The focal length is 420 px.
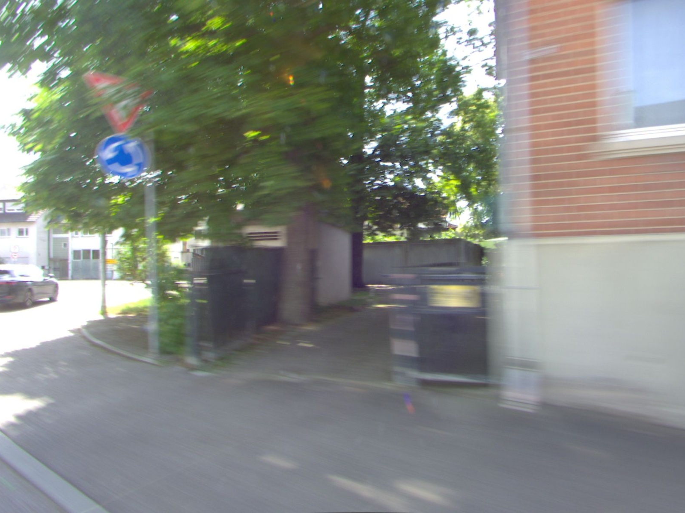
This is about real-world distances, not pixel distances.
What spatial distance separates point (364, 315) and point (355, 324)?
1.29 m

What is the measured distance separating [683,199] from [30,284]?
1812cm

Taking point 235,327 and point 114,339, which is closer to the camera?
point 235,327

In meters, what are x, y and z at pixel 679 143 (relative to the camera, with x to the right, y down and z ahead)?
(2.84, -0.91, 3.43)

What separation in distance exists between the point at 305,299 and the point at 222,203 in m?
2.21

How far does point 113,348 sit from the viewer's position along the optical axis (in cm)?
675

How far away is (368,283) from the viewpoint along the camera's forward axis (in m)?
24.0

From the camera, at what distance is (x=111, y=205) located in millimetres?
10657

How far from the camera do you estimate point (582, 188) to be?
3779 mm

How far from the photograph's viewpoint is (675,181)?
11.4 ft

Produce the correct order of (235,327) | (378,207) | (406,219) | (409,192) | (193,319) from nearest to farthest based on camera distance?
(193,319) → (235,327) → (406,219) → (409,192) → (378,207)

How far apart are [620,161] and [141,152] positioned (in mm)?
5918

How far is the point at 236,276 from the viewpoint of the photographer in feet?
21.4

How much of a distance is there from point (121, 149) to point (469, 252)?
20.3m

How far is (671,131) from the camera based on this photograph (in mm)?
3675

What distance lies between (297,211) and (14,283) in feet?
41.0

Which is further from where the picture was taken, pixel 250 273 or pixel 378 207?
pixel 378 207

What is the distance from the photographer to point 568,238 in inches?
149

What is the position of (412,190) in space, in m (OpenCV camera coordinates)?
(2.90, -2.64, 17.27)

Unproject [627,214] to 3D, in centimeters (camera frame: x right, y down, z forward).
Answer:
(254, -36, 363)

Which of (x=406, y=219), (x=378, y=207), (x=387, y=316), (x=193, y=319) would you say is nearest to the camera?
(x=193, y=319)

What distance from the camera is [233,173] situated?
6.81 metres

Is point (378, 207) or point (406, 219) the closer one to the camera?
point (406, 219)
